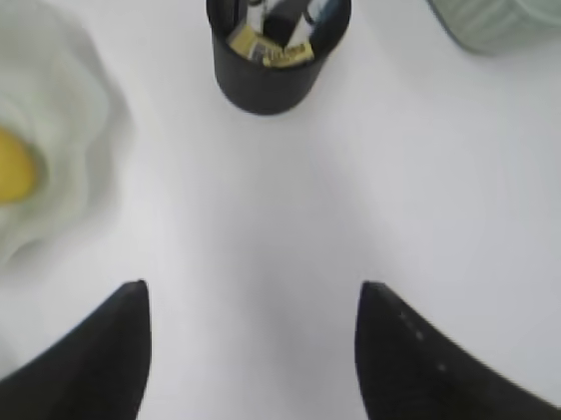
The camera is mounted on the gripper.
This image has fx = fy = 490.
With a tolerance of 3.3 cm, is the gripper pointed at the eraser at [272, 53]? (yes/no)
No.

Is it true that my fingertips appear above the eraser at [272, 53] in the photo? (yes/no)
No.

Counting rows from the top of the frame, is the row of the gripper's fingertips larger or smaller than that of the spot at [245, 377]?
The row number is smaller for the gripper's fingertips.

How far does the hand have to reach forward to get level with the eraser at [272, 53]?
Close to 7.5 in.

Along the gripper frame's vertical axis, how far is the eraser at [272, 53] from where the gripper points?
It's 1.8 in up in the gripper's frame.

